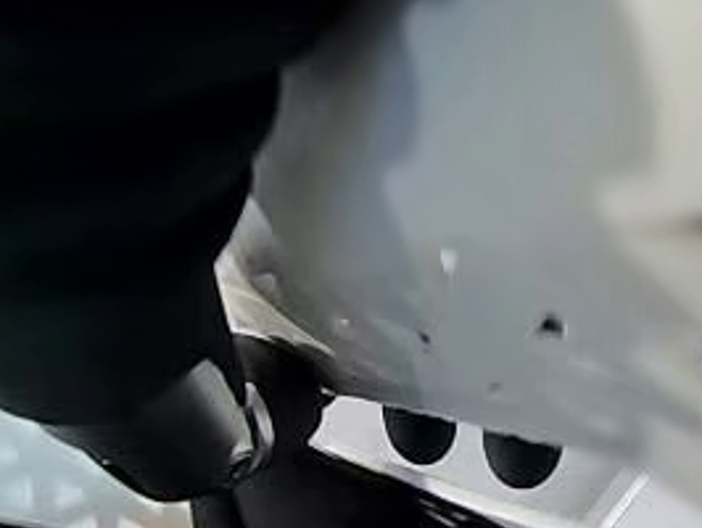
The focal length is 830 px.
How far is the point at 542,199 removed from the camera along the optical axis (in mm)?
69

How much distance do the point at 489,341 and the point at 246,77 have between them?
0.036 metres

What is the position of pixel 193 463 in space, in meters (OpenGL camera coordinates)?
(-0.021, -0.026, -0.109)

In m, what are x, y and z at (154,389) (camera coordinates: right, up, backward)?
(-0.022, -0.015, -0.098)

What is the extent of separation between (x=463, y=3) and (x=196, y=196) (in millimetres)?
29

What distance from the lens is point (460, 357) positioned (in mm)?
95

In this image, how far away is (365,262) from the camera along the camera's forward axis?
94 millimetres

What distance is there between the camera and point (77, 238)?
0.251ft

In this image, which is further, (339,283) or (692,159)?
(339,283)

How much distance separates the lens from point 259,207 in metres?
0.101

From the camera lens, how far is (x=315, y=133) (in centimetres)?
8.5

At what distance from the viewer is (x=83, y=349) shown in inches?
3.52

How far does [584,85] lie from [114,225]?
4.1cm

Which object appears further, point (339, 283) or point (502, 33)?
point (339, 283)

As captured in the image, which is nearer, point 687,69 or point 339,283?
point 687,69

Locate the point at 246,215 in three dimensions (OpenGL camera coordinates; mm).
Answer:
(-12, 5, -105)

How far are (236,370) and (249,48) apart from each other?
51 mm

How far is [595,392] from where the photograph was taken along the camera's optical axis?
8.2 cm

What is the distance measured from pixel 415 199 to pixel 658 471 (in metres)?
0.038

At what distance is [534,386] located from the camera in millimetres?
89

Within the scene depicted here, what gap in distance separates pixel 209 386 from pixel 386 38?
0.051 m
